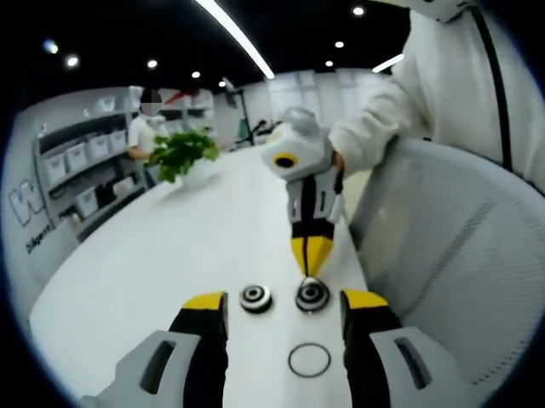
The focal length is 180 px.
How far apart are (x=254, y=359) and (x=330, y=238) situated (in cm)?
16.8

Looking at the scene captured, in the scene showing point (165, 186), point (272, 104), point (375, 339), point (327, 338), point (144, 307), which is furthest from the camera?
point (272, 104)

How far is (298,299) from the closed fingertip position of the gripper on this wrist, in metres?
0.100

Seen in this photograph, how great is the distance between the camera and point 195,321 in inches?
2.69

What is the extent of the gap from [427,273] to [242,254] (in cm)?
29.4

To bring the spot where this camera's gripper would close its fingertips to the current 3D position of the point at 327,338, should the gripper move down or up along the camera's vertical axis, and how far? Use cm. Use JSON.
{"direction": "down", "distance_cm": 8.6}

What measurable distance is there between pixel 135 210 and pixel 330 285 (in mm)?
950

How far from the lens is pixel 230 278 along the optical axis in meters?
0.269

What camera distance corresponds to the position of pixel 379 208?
0.903 feet

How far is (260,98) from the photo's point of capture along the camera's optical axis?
14.967ft

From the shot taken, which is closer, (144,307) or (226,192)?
(144,307)

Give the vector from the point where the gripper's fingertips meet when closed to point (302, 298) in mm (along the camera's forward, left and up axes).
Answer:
(81, -26, -50)

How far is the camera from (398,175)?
0.765 feet

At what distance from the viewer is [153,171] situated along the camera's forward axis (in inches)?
46.51

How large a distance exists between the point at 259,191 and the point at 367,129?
411 mm

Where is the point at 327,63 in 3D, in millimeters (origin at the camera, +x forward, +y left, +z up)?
(3801, -1414, 4173)

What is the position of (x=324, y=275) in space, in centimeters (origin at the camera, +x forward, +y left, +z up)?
(24.4, -6.7, -9.8)

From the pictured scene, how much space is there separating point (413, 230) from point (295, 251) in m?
0.160

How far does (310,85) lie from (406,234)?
5440 mm

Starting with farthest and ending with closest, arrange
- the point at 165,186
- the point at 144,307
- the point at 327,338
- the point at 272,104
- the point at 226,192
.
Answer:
the point at 272,104, the point at 165,186, the point at 226,192, the point at 144,307, the point at 327,338

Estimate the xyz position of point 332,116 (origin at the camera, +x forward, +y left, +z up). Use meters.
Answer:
(4.493, -1.544, 2.632)

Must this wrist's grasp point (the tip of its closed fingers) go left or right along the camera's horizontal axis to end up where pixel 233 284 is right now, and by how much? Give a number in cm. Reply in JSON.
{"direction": "left", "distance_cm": 7.2}

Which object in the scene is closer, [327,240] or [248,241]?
[327,240]

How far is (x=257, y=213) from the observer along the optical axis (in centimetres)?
45.4

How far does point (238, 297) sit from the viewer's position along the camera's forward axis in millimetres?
210

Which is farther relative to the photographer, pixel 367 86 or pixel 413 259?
pixel 367 86

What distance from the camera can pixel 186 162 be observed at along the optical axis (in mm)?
704
